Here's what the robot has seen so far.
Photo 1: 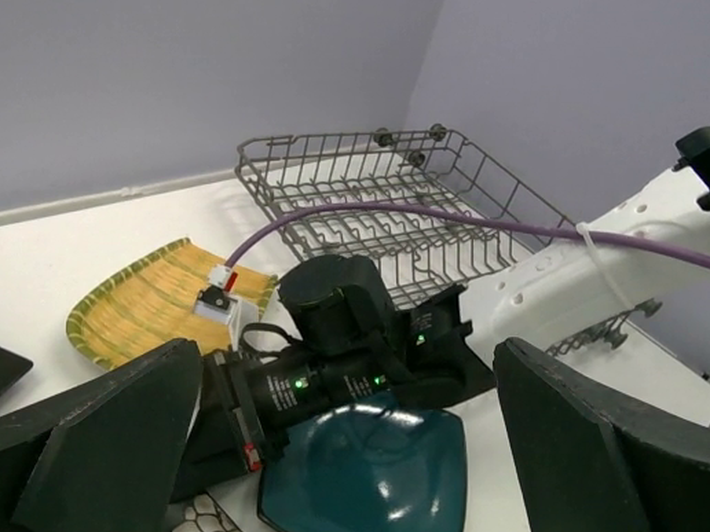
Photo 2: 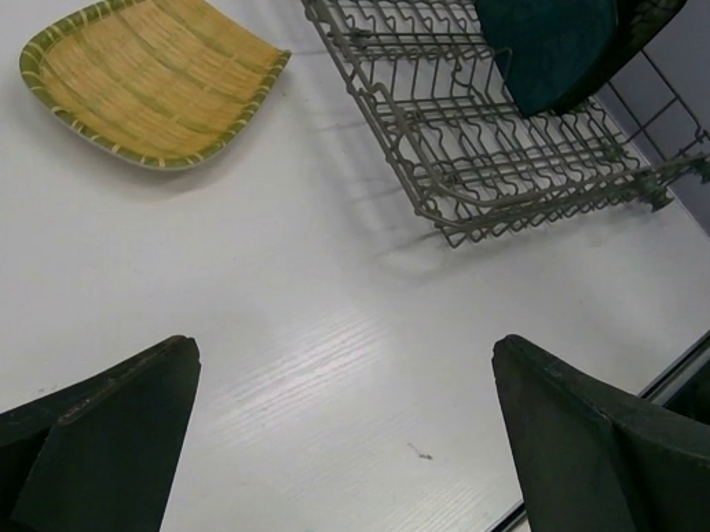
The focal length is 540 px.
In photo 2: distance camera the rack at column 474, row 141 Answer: Close to 23.8 in.
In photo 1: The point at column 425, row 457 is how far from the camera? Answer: 19.8 in or so.
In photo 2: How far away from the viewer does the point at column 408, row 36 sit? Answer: Approximately 25.7 in.
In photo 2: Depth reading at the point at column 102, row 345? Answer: 14.4 in or so.
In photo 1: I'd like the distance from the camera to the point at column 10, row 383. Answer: 18.2 in or so.
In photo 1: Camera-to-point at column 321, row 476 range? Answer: It's 18.2 in away.
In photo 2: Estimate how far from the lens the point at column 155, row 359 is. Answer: About 4.8 in from the camera.
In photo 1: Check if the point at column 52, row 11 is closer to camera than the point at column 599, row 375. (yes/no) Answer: Yes
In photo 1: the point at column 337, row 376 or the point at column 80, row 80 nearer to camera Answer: The point at column 337, row 376 is nearer.
